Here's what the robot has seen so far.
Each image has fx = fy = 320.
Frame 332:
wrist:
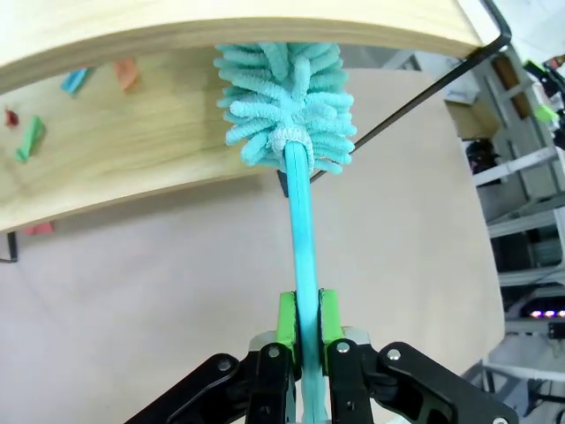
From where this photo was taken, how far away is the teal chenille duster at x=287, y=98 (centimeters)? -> The depth of the teal chenille duster at x=287, y=98 is 13.6 cm.
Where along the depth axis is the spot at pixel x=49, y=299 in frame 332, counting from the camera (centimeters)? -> The spot at pixel x=49, y=299 in frame 332 lies at roughly 32.2 cm from the camera.
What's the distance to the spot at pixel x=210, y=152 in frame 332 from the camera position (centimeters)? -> The spot at pixel x=210, y=152 in frame 332 has a depth from the camera of 25.9 cm.
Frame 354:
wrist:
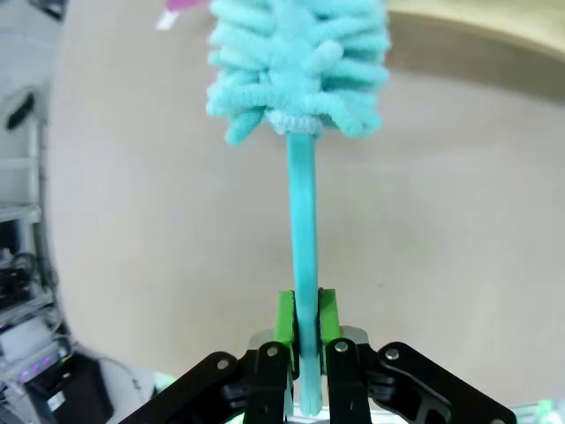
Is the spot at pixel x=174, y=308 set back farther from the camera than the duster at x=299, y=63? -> Yes
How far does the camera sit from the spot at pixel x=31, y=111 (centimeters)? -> From the viewpoint of this photo, the spot at pixel x=31, y=111 is 142.0 cm away.
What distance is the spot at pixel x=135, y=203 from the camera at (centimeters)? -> The spot at pixel x=135, y=203 is at a depth of 37.1 cm.
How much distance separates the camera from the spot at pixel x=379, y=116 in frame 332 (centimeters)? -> The distance from the camera to the spot at pixel x=379, y=116 in frame 332 is 53.4 cm.
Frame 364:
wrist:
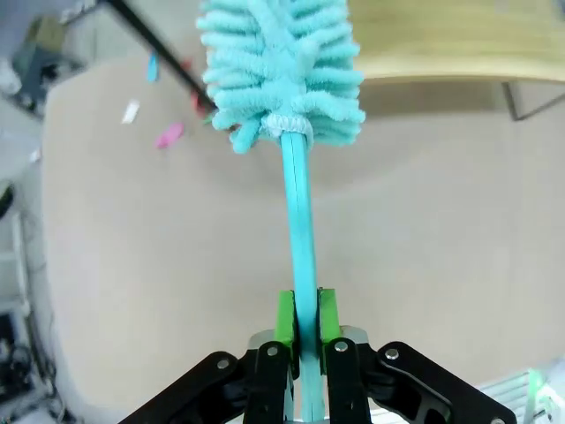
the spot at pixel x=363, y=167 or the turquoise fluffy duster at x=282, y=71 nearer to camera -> Comparing the spot at pixel x=363, y=167 and the turquoise fluffy duster at x=282, y=71, the smaller distance from the camera belongs to the turquoise fluffy duster at x=282, y=71.
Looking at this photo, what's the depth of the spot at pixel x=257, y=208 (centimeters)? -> The z-distance from the camera to the spot at pixel x=257, y=208 is 41.9 cm.
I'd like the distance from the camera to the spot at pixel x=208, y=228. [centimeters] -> The distance from the camera to the spot at pixel x=208, y=228 is 42.6 cm.
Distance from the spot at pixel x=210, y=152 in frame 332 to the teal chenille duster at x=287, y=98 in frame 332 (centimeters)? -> The Euclidean distance from the teal chenille duster at x=287, y=98 in frame 332 to the spot at pixel x=210, y=152 in frame 332 measures 13.8 cm.
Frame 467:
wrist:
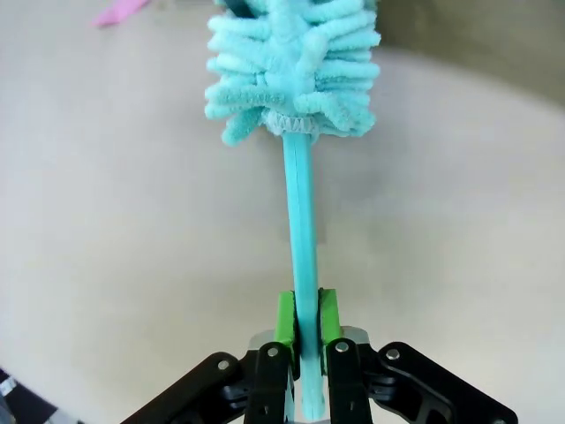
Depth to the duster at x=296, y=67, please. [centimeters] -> Measured from the camera, the duster at x=296, y=67 is 11.2 cm away.
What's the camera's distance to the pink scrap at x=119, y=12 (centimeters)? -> The distance between the lens and the pink scrap at x=119, y=12 is 17.6 cm.
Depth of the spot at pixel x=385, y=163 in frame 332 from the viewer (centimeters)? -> The distance from the camera to the spot at pixel x=385, y=163 in frame 332 is 51.8 cm.
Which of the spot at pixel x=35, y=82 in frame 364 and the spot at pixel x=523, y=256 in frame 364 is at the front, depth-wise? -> Of the spot at pixel x=35, y=82 in frame 364 and the spot at pixel x=523, y=256 in frame 364, the lower depth value goes to the spot at pixel x=523, y=256 in frame 364.
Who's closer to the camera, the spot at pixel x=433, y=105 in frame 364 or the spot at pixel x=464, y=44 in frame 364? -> Between the spot at pixel x=464, y=44 in frame 364 and the spot at pixel x=433, y=105 in frame 364, the nearer to the camera turns out to be the spot at pixel x=464, y=44 in frame 364.
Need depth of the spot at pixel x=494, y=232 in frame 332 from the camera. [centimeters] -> The spot at pixel x=494, y=232 in frame 332 is at a depth of 147.3 cm.
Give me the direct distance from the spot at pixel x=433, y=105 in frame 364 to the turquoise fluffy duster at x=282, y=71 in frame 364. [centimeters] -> The distance separating the spot at pixel x=433, y=105 in frame 364 and the turquoise fluffy duster at x=282, y=71 in frame 364 is roughly 35.4 cm.
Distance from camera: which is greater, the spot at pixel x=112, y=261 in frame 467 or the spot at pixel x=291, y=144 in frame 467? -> Between the spot at pixel x=112, y=261 in frame 467 and the spot at pixel x=291, y=144 in frame 467, the one lying at greater depth is the spot at pixel x=112, y=261 in frame 467.
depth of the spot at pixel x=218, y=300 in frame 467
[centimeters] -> The depth at the spot at pixel x=218, y=300 in frame 467 is 21.2 cm.
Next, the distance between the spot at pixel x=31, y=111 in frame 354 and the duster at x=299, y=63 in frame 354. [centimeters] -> A string stretched from the spot at pixel x=31, y=111 in frame 354 to the duster at x=299, y=63 in frame 354 would measure 210.0 cm.
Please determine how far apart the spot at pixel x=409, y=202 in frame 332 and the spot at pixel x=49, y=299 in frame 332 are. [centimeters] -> The distance separating the spot at pixel x=409, y=202 in frame 332 and the spot at pixel x=49, y=299 in frame 332 is roughly 56.6 cm.
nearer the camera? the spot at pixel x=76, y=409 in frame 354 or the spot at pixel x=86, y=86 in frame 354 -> Comparing the spot at pixel x=76, y=409 in frame 354 and the spot at pixel x=86, y=86 in frame 354, the smaller distance from the camera belongs to the spot at pixel x=86, y=86 in frame 354.
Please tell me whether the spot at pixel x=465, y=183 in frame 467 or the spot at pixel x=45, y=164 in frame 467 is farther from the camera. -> Checking the spot at pixel x=465, y=183 in frame 467 against the spot at pixel x=45, y=164 in frame 467, the farther from the camera turns out to be the spot at pixel x=45, y=164 in frame 467.
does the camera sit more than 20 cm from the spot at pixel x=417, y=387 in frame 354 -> No
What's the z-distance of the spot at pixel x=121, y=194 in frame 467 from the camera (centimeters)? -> The range from the camera to the spot at pixel x=121, y=194 in frame 467 is 20.5 cm.
